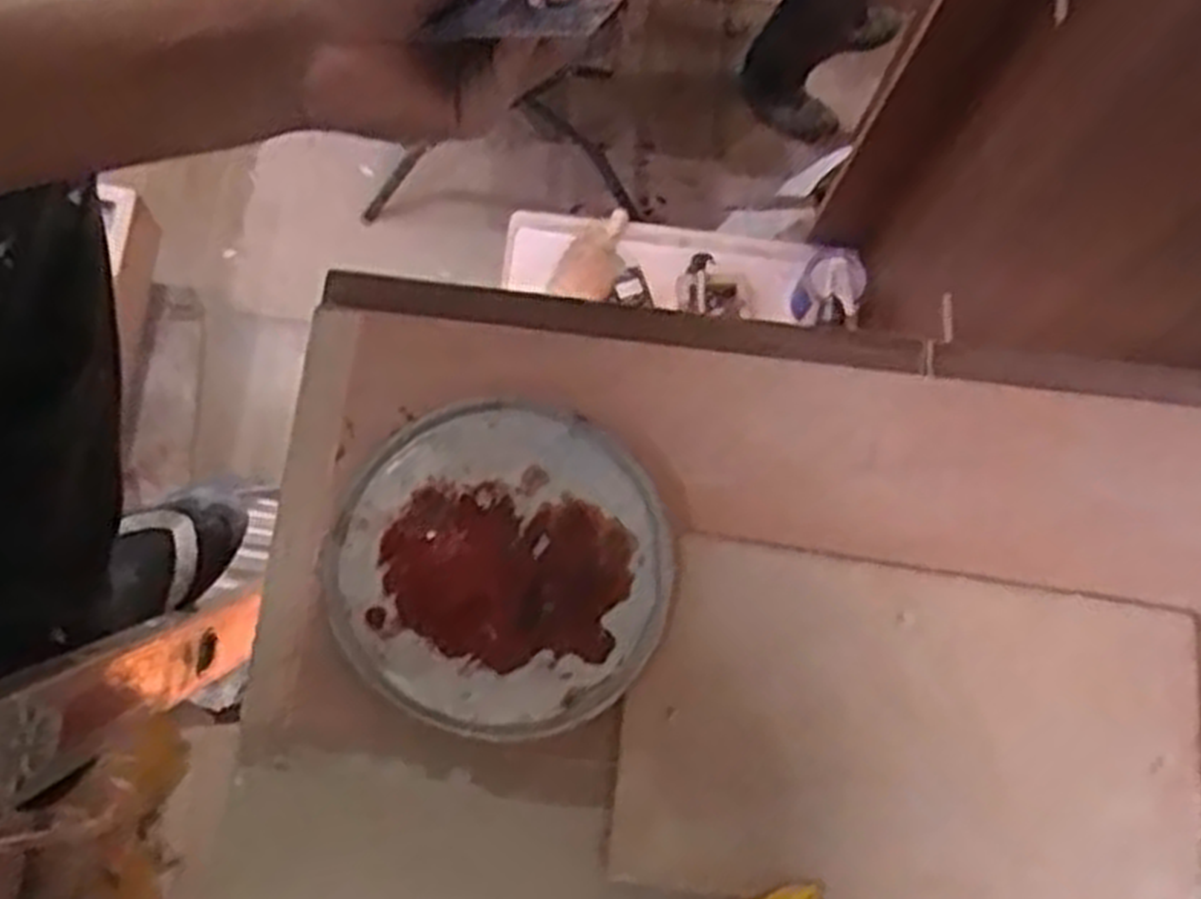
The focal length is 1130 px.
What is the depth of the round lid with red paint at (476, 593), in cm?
50.9
